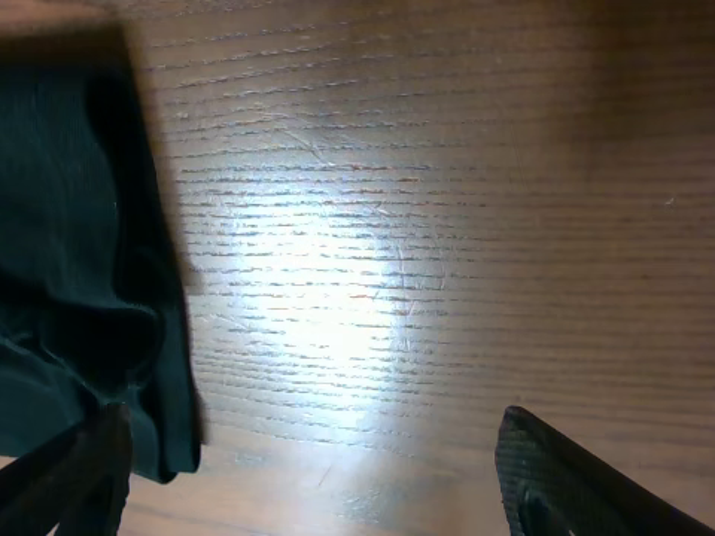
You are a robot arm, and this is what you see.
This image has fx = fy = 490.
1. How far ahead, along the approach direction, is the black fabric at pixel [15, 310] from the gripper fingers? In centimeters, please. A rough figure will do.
7
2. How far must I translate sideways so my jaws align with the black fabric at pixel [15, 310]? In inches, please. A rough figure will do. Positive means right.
-4
